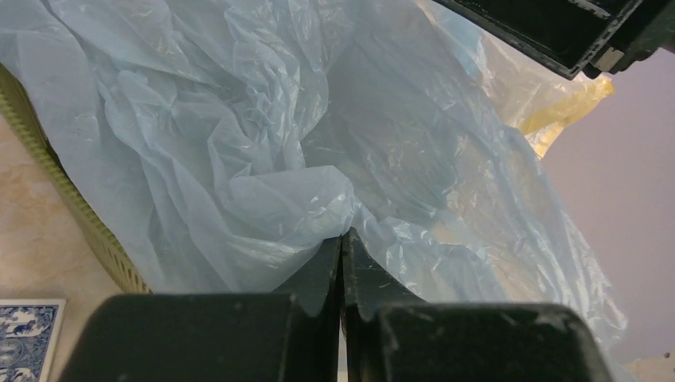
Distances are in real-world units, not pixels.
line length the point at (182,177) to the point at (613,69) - 7.3 inches.
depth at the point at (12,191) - 14.1 inches.
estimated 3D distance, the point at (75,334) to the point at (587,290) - 17.5 inches.
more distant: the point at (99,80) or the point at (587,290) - The point at (587,290).
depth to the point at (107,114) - 6.0 inches.
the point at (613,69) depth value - 5.7 inches.
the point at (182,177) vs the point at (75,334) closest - The point at (182,177).
